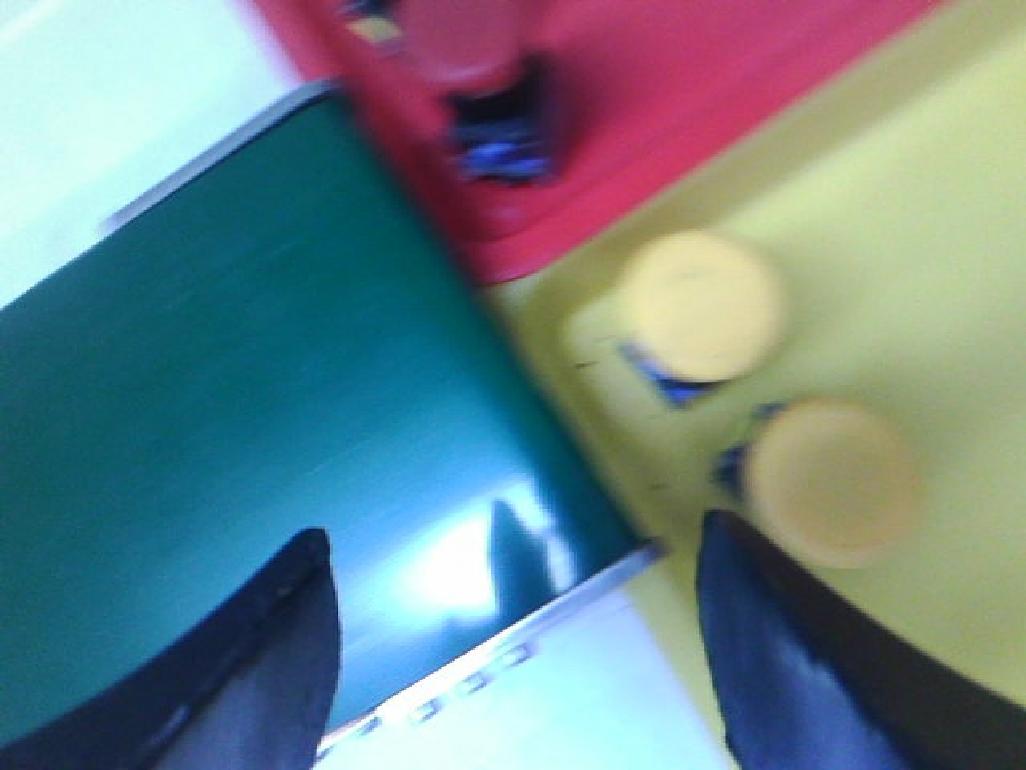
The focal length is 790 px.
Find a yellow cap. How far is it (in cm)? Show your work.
Location: (699, 300)
Edge pixels: (621, 306), (783, 306)
Apparent span = 783 - 621 = 162 px
Real span ~ 3.8 cm
Distance = focal length * real span / apparent span = 790 * 3.8 / 162 = 18.5 cm
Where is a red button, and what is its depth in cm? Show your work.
Location: (465, 44)
Edge pixels: (407, 48), (520, 48)
Apparent span = 520 - 407 = 113 px
Real span ~ 3.0 cm
Distance = focal length * real span / apparent span = 790 * 3.0 / 113 = 21.0 cm
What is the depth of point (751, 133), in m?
0.244
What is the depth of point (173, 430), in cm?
21.6
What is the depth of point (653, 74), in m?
0.282
